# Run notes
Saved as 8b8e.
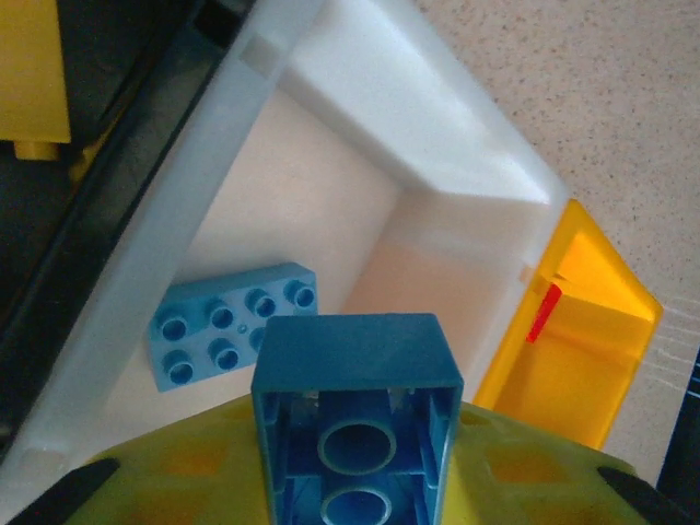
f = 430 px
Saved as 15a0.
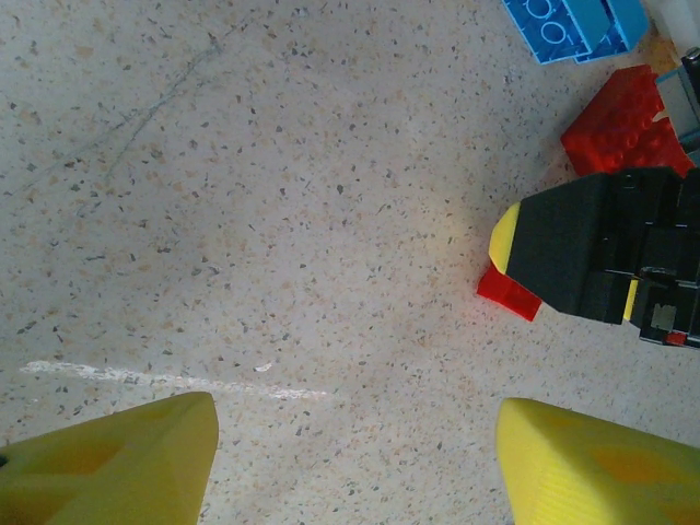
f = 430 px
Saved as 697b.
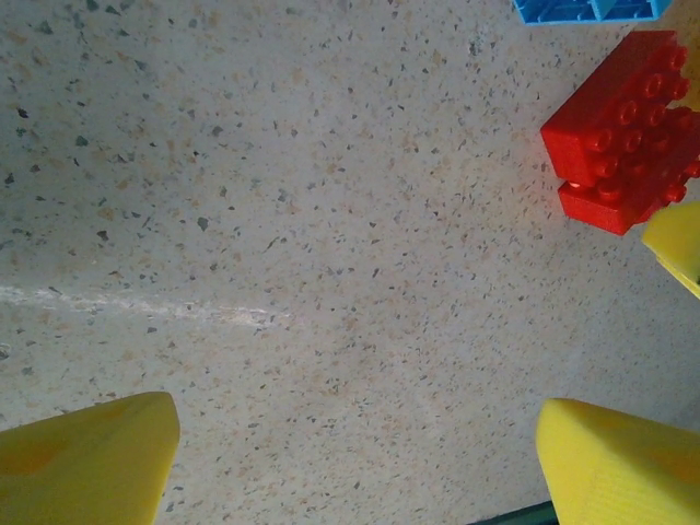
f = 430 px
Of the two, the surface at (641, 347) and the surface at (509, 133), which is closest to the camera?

the surface at (509, 133)

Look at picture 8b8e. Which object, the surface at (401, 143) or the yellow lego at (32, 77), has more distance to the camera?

the surface at (401, 143)

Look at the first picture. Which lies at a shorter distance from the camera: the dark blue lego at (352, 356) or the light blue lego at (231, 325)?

the dark blue lego

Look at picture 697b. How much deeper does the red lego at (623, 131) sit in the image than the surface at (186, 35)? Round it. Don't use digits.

seven centimetres

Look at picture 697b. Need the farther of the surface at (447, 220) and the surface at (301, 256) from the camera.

the surface at (447, 220)

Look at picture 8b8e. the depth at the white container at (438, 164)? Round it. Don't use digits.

sixteen centimetres

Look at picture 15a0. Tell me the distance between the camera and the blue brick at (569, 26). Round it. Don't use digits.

twenty-one centimetres

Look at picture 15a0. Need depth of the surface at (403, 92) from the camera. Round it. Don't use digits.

twenty centimetres

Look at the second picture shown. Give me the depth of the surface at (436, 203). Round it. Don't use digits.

twenty-three centimetres

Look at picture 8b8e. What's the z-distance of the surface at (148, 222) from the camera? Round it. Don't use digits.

eight centimetres

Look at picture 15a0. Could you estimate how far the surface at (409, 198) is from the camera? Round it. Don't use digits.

twenty-two centimetres

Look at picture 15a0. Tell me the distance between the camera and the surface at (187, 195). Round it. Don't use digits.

seventeen centimetres

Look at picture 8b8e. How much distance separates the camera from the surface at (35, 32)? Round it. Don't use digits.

ten centimetres

